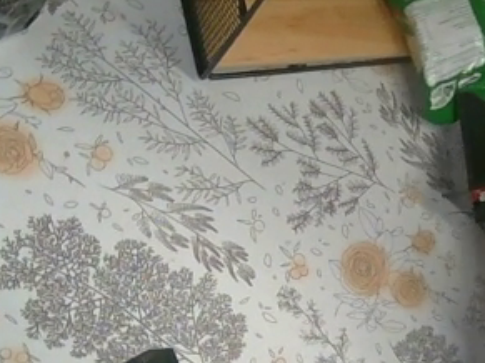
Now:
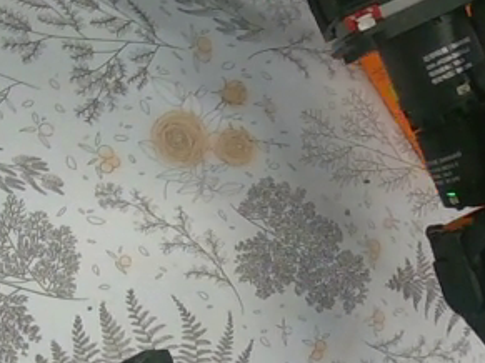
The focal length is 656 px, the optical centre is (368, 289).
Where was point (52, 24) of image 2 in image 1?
[295, 140]
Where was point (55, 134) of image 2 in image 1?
[264, 231]
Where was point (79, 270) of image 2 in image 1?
[239, 358]
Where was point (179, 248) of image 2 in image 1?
out of view
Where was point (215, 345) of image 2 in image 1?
out of view
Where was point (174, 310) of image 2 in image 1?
out of view
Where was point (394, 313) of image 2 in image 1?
out of view
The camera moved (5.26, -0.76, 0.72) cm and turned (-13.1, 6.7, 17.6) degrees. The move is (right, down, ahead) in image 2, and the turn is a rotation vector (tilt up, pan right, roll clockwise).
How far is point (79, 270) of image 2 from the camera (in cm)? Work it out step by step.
Match in image 1: (239, 358)
Lens distortion: small
Without the rotation = (239, 358) rotated by (13.1, -6.7, -17.6) degrees = (164, 258)
Disparity in x = 164 - 79 = 85 px
Pixels from centre = 164 - 368 = -204 px
Depth = (focal length * move right - pixels from centre * move ahead) / disparity = (656 * 5.26 - (-204) * 0.72) / 85 = (3450.56 - (-146.88)) / 85 = 3597.44 / 85 = 42.3 cm
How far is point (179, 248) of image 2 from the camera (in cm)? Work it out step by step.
Match in image 1: out of view, so can't triangulate
Depth ~ 45.4 cm
